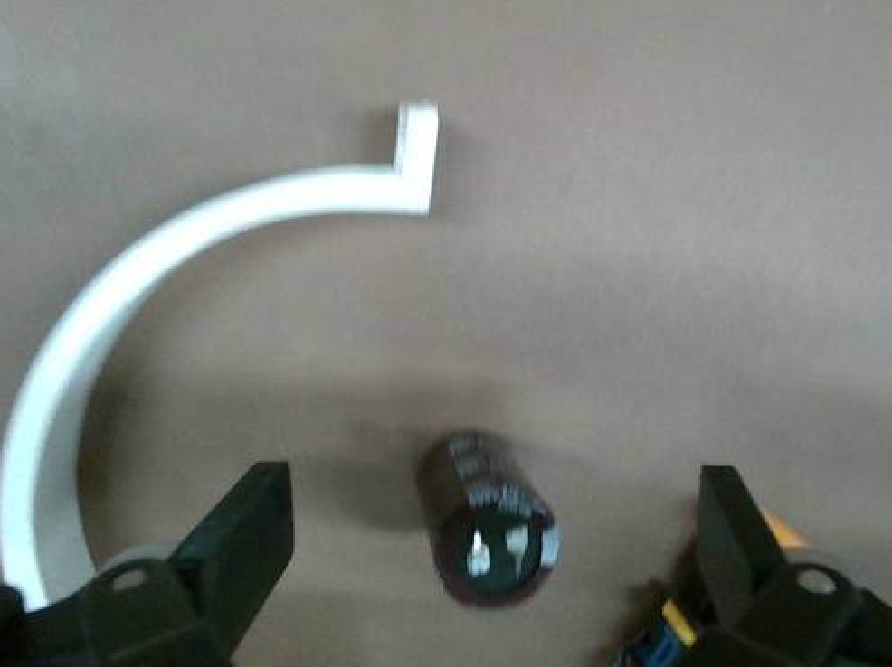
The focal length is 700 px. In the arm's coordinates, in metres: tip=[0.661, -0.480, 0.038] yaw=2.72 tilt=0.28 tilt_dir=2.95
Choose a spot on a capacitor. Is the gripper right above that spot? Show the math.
Capacitor: at (491, 526)
Going straight down, the gripper lands at: (495, 505)
Gap right in the picture ≈ -0.004 m
Gap up in the picture ≈ 0.001 m
Picture right, in the arm's axes = (cos(yaw), sin(yaw)) = (cos(2.72), sin(2.72)) = (-0.912, 0.409)
Picture up, in the arm's axes = (-sin(yaw), cos(yaw)) = (-0.409, -0.912)
Move = gap right * picture right + gap up * picture up = -0.004 * (-0.912, 0.409) + 0.001 * (-0.409, -0.912) = (0.003, -0.003) m
Target = tip + move = (0.661, -0.480) + (0.003, -0.003) = (0.664, -0.483) m
Length of the move = sqrt(0.003^2 + (-0.003)^2) = 0.004 m
Lined up (within 0.02 m)? 0.004 < 0.02, so yes
